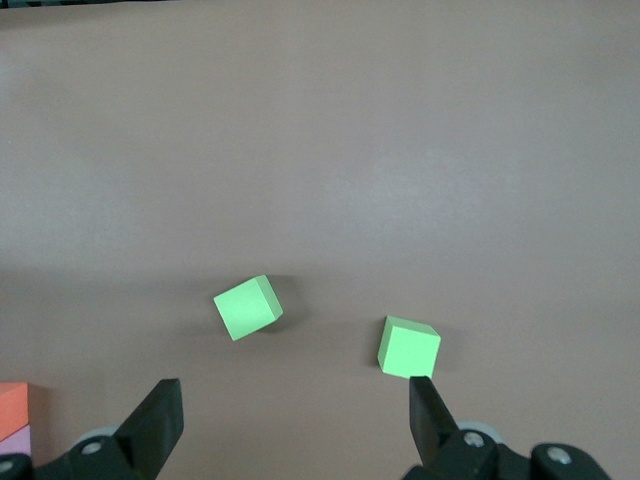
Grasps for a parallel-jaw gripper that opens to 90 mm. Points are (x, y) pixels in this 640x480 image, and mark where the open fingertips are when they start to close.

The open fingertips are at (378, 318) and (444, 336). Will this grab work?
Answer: Yes

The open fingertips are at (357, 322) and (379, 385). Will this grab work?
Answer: No

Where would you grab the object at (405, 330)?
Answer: [[401, 378], [408, 313]]

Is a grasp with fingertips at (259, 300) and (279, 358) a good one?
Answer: No

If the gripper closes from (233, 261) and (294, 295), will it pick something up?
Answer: No

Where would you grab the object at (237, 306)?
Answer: [[220, 289], [281, 321]]

